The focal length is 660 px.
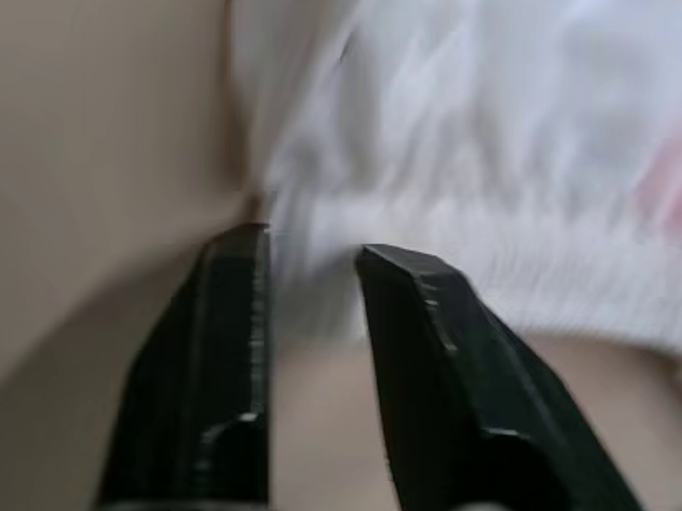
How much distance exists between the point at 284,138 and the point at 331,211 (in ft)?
0.046

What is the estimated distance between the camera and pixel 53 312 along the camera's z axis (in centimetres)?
9.2

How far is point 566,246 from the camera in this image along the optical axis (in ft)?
0.412

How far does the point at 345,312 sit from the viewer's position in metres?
0.104

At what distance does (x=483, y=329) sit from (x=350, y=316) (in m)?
0.034

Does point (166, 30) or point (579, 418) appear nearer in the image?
point (579, 418)

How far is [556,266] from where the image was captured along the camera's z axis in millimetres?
124

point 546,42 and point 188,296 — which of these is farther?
point 546,42

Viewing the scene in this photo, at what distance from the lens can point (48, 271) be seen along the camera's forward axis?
90 mm

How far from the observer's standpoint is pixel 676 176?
0.138 m

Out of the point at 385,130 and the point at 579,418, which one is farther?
the point at 385,130

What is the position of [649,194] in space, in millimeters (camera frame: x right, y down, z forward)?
(61, -12, 136)

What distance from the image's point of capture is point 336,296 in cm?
10.2

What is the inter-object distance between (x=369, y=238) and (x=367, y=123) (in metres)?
0.018

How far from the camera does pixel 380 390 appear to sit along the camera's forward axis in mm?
90

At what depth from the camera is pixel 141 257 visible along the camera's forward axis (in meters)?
0.099

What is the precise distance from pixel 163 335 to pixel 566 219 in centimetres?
8.4

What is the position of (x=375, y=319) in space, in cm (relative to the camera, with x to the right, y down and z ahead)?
(0.5, 0.8, 8.9)

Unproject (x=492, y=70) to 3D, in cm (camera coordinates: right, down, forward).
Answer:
(2.5, -3.0, 10.9)

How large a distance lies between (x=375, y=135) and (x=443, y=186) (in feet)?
0.057
